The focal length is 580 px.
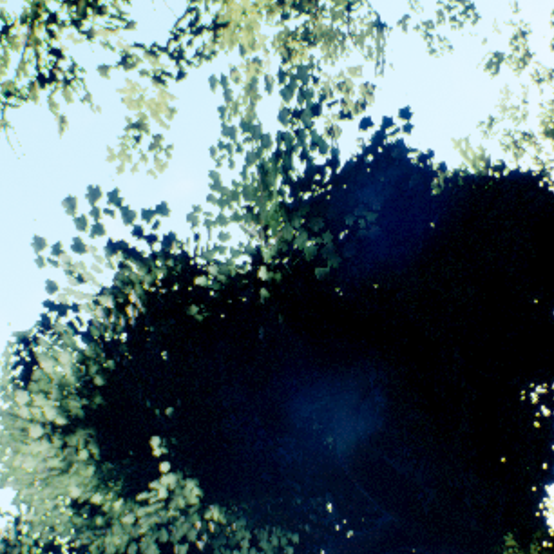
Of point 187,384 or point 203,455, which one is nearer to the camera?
point 203,455

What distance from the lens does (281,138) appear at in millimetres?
18942

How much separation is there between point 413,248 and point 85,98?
13.7m

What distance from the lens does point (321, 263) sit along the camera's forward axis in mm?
22459

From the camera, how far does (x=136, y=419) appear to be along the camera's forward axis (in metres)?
19.6

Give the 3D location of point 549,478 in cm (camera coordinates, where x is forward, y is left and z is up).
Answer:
(3398, -1746, -1295)

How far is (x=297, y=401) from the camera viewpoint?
24.0 m

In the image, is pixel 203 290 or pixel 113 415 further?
pixel 203 290

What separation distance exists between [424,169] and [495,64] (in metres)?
21.0

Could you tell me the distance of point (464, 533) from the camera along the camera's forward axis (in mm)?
26296

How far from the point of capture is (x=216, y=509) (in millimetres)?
19294

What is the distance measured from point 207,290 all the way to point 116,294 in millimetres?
3999

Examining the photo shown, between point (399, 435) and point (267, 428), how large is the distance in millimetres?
6156

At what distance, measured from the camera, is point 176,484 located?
744 inches

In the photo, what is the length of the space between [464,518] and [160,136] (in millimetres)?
26106

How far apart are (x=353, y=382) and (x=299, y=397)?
2706mm

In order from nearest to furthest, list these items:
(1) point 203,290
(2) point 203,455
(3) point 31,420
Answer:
(2) point 203,455
(3) point 31,420
(1) point 203,290

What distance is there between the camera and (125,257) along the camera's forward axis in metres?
29.2

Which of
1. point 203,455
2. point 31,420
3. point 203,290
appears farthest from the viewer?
point 203,290

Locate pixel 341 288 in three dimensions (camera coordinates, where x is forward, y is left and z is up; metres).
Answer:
(21.42, -2.50, -0.51)

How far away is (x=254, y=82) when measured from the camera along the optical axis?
18323 mm

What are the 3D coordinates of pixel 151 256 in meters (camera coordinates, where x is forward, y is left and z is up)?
(26.69, 5.29, 0.77)
